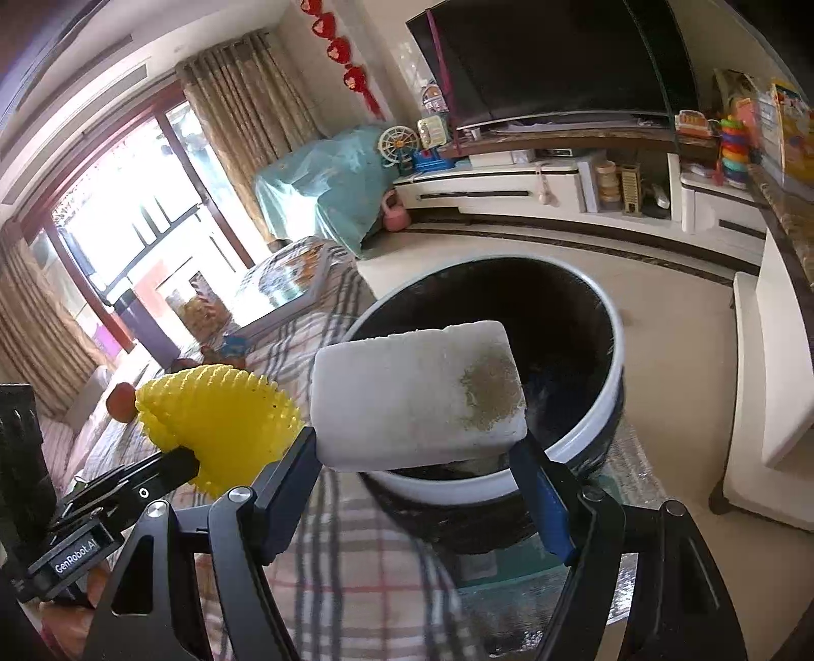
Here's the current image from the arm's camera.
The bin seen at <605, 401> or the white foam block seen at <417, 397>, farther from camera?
the bin

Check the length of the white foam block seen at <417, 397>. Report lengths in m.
0.077 meters

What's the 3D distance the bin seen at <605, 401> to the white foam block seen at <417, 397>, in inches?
3.6 inches

